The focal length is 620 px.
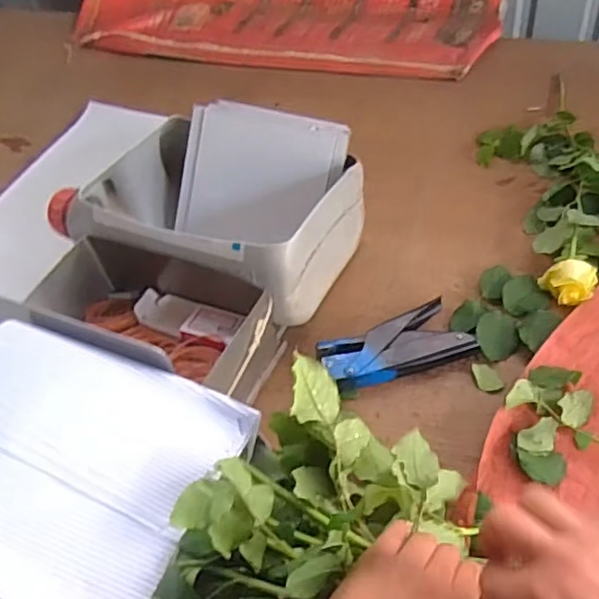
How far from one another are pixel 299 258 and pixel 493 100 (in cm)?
45.1

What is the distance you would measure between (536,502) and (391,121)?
64.7 cm

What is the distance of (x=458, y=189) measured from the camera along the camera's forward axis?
74.9 cm

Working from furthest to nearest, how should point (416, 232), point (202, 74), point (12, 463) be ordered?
point (202, 74) > point (416, 232) > point (12, 463)

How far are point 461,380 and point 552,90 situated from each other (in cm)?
49.1

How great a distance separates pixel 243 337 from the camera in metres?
0.540

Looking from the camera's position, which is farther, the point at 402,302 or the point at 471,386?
the point at 402,302

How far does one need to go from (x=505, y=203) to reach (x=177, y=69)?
1.878ft

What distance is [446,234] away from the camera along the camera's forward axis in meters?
0.712

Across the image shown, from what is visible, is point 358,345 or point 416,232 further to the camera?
point 416,232

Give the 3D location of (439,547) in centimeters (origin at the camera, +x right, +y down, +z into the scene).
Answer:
(8.7, 15.3, 36.6)

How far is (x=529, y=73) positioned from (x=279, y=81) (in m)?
0.363

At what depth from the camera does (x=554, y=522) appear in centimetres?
28.6

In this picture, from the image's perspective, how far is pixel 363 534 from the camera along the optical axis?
1.277 feet

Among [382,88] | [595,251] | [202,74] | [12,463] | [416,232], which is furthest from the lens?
[202,74]

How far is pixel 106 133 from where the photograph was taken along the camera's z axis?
88.8cm

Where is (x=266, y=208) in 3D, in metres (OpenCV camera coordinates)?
(-0.033, -0.096, 0.679)

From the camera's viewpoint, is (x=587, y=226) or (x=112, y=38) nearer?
(x=587, y=226)

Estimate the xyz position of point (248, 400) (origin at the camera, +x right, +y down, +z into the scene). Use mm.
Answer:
(-46, 96, 587)

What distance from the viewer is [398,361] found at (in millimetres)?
581

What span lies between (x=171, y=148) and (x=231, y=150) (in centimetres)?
9.2

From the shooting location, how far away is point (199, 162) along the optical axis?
2.308ft

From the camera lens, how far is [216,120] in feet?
2.259
